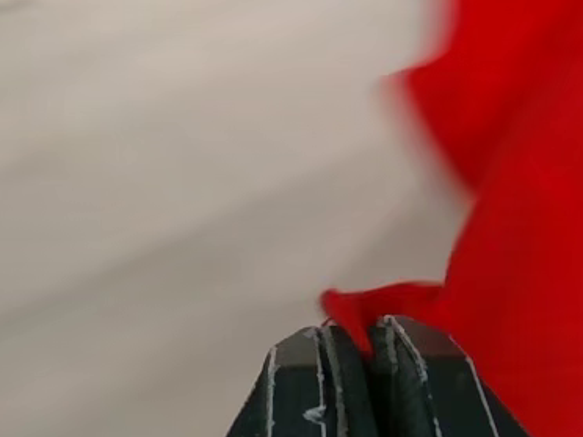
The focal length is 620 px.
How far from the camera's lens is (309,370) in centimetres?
7.3

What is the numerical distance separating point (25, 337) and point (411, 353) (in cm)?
14.5

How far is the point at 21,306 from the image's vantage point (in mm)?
192

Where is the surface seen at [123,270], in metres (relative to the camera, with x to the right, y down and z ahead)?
(-0.057, 0.018, 0.206)

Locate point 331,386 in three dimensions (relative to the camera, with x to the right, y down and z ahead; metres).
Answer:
(0.005, 0.020, 0.072)

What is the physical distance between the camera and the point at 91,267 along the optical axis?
20.6 cm

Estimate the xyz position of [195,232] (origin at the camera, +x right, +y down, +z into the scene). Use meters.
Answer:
(-0.035, 0.005, 0.221)

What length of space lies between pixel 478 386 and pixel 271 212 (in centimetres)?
16.7

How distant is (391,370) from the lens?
0.08 m

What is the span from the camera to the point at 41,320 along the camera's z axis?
0.617ft

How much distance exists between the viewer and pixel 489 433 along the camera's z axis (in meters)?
0.06

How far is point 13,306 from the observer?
192 mm

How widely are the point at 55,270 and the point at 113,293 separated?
0.075 feet

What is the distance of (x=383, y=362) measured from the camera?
82 mm

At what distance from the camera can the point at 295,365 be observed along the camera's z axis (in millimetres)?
74
